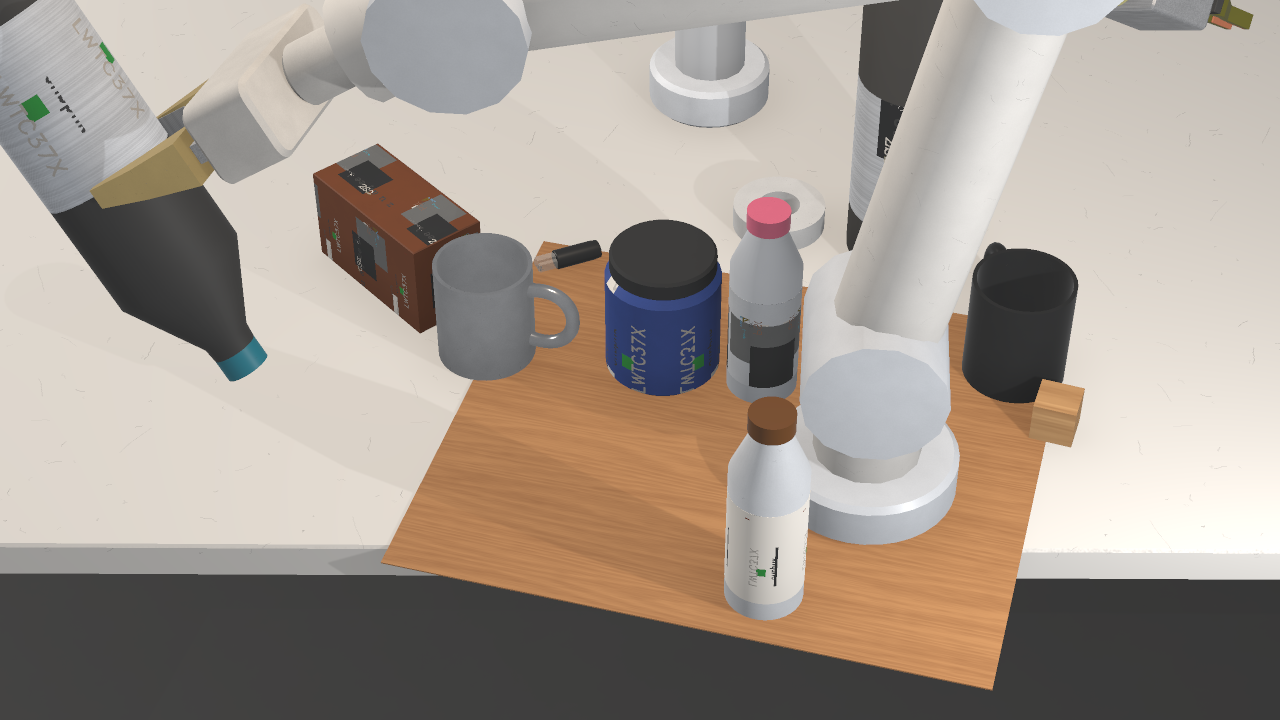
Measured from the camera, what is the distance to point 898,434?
1.454 meters

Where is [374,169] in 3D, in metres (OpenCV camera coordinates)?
(-0.198, -0.142, 1.702)

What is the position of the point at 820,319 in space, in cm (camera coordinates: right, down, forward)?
(11.5, -2.6, 145.9)

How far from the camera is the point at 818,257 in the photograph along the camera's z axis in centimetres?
174.3

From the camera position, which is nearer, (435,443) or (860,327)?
(860,327)

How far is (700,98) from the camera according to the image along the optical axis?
1.849m

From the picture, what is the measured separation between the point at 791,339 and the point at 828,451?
0.368 ft

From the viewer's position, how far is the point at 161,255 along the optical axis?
1.411 metres

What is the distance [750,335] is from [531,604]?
1.191 m

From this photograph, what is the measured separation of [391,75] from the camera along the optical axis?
1301 millimetres

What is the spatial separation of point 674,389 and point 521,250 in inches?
5.81

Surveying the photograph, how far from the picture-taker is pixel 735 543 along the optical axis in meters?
1.429

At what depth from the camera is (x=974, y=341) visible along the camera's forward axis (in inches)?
63.23

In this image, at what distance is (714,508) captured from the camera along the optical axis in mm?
1537

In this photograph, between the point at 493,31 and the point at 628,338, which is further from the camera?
the point at 628,338

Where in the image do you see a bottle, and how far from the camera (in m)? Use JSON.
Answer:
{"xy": [764, 305], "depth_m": 1.557}

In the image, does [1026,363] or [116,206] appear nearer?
[116,206]

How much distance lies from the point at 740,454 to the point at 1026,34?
1.019 ft
